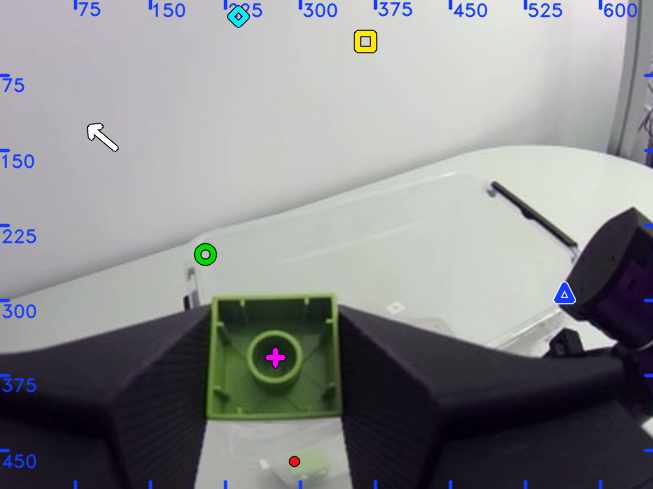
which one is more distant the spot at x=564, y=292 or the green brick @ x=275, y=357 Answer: The spot at x=564, y=292
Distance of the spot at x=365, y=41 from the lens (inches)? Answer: 22.3 inches
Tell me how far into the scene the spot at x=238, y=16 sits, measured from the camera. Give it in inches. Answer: 18.0 inches
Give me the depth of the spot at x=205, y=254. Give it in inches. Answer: 12.0 inches
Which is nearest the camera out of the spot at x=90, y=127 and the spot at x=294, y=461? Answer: The spot at x=294, y=461
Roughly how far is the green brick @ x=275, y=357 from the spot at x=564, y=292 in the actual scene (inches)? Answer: 7.4 inches
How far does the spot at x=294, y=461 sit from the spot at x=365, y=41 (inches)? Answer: 22.5 inches
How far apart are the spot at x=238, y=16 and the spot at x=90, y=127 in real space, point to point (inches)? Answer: 9.8 inches
